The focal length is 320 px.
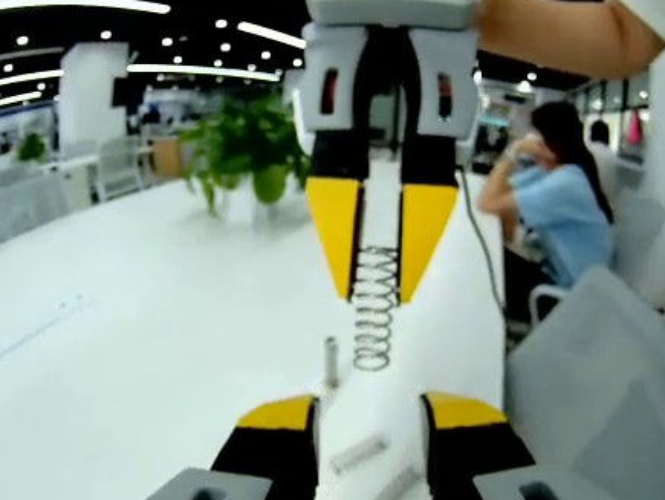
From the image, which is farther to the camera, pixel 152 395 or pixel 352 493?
pixel 152 395

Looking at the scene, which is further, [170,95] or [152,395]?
[170,95]

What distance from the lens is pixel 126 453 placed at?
20.4 cm

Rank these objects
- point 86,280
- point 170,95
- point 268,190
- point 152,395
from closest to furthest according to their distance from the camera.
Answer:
point 152,395, point 86,280, point 268,190, point 170,95

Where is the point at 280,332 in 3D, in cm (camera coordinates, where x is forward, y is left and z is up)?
(39.3, 6.6, -10.2)

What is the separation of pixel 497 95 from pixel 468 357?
6.16 m

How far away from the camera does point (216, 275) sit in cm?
51.7

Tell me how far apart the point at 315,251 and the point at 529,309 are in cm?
76.5

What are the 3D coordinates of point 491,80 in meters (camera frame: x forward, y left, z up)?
(4.981, -2.927, 3.218)

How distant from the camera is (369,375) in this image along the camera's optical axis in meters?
0.33

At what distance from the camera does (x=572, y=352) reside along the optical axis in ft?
0.79

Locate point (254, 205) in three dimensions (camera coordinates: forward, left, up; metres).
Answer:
(0.726, 0.180, 0.100)

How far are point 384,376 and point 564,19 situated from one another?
0.39 m

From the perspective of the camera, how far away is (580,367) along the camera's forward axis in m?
0.22

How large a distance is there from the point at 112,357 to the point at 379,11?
42.2cm

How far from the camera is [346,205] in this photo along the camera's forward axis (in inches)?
4.92

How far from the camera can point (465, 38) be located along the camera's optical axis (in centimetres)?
12.1

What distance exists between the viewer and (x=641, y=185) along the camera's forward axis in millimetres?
1250

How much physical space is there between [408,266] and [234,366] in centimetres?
27.9

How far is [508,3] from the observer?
16.7cm

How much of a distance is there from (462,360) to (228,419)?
0.26 meters

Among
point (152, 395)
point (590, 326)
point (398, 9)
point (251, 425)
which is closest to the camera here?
point (251, 425)

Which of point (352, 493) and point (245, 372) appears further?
point (245, 372)
